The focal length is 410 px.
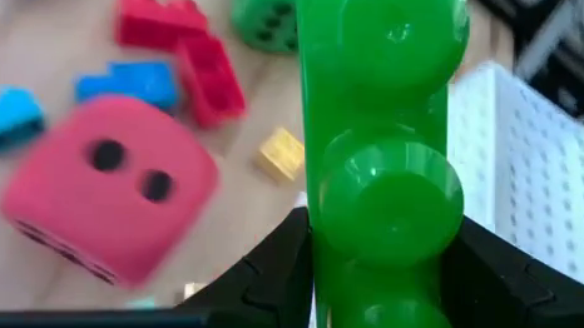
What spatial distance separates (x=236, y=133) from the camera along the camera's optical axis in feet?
1.10

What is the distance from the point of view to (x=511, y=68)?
22.43 inches

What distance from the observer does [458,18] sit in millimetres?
66

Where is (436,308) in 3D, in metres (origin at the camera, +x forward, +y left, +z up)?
(0.081, -0.030, -0.030)

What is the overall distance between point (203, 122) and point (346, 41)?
24.7cm

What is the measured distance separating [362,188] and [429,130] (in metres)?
0.02

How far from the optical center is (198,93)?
0.956 ft

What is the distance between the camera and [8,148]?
260 mm

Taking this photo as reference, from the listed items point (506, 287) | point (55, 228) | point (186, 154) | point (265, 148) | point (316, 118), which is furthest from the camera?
point (265, 148)

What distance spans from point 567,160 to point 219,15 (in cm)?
35.6

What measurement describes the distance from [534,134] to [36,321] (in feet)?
1.39

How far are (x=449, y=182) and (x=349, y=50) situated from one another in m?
0.03

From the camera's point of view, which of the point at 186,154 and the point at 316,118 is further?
the point at 186,154

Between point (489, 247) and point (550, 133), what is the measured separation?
1.192 feet

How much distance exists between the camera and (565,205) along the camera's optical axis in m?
0.35

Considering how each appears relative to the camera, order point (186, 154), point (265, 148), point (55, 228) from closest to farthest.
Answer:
1. point (55, 228)
2. point (186, 154)
3. point (265, 148)

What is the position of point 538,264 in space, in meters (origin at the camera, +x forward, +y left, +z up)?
(0.068, -0.044, -0.018)

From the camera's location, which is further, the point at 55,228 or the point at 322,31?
the point at 55,228

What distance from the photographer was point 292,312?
0.07 m

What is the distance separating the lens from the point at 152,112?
0.744 feet

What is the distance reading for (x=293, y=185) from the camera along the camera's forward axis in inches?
13.42

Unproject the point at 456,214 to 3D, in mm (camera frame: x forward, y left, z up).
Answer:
(74, -31, -10)
